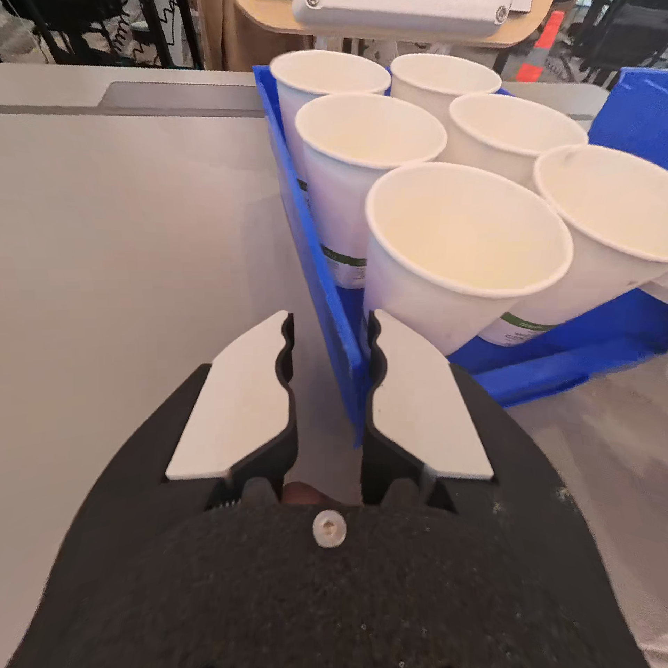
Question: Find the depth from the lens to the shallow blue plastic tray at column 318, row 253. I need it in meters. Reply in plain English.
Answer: The camera sees the shallow blue plastic tray at column 318, row 253 at a depth of 0.136 m.

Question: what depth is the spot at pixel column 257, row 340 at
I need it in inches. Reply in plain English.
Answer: The spot at pixel column 257, row 340 sits 4.1 in from the camera.

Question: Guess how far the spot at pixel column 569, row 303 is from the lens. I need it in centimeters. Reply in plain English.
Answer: From where the picture was taken, the spot at pixel column 569, row 303 is about 15.6 cm away.

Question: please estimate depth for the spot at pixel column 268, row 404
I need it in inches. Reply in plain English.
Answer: The distance from the camera to the spot at pixel column 268, row 404 is 3.1 in.

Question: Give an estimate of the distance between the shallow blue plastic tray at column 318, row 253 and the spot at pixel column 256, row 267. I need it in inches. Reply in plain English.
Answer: The 3D distance between the shallow blue plastic tray at column 318, row 253 and the spot at pixel column 256, row 267 comes to 5.1 in.

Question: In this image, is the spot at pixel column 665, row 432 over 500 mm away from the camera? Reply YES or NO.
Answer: NO

